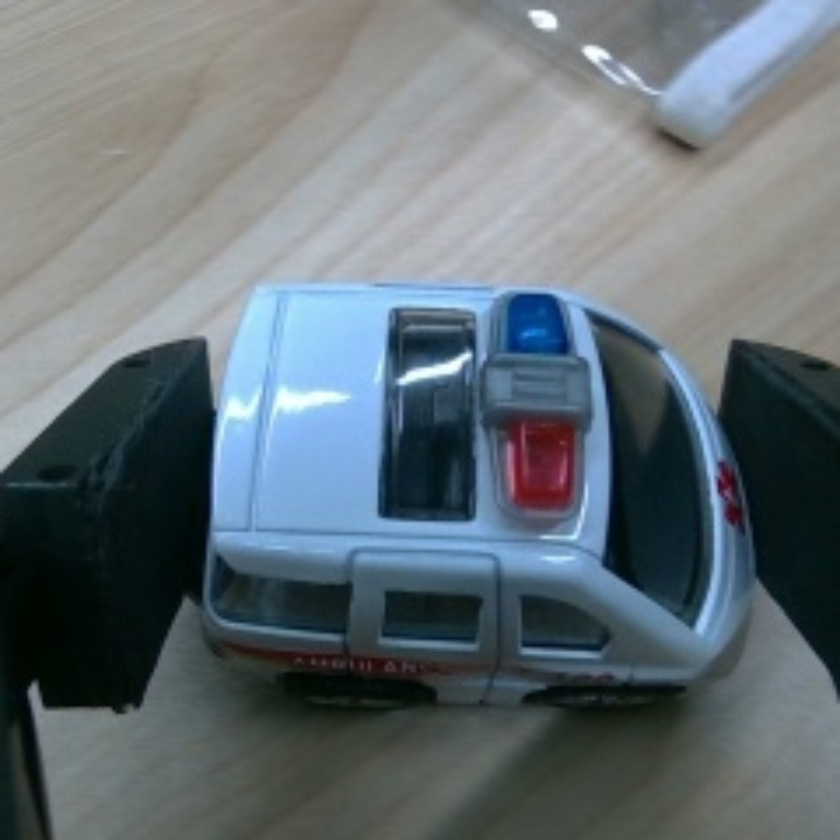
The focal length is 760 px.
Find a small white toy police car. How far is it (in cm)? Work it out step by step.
Location: (477, 533)
Endpoints: (215, 495), (740, 495)
Size in the image = 740 - 215 = 525 px
Physical size ~ 5.6 cm
Distance from the camera = focal length * physical size / size in the image = 760 * 5.6 / 525 = 8.1 cm
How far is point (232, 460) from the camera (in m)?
0.08
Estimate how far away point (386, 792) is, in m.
0.09
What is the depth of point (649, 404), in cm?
8.7
